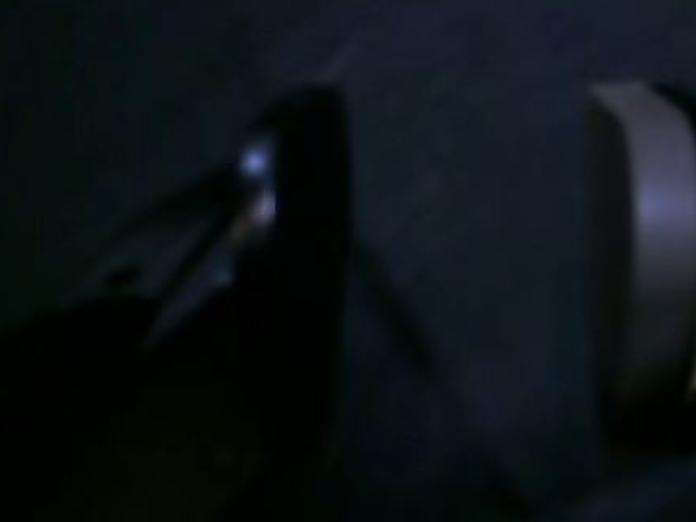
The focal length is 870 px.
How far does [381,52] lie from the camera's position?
0.221m

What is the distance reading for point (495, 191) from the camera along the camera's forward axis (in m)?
0.218

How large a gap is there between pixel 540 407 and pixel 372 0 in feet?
0.374

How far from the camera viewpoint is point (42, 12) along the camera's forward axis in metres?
0.257

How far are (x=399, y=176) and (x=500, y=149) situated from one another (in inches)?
1.10

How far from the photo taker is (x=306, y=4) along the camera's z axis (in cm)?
22.6

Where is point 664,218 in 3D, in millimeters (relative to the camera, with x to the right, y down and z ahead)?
(32, -4, 85)

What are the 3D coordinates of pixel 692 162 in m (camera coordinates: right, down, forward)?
(0.036, -0.010, 0.086)

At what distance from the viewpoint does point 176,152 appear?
9.84 inches

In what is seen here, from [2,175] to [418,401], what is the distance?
0.459 ft

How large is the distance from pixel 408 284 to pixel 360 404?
1.49 inches

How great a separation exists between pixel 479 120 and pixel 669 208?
0.439 ft

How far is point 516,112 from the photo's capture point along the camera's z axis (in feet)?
0.694

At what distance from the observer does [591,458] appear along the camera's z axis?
226mm

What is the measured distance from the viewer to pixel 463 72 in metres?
0.214

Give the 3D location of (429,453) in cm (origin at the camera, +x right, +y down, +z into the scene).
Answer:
(2.3, 5.2, 24.2)

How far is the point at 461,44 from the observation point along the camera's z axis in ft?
0.697
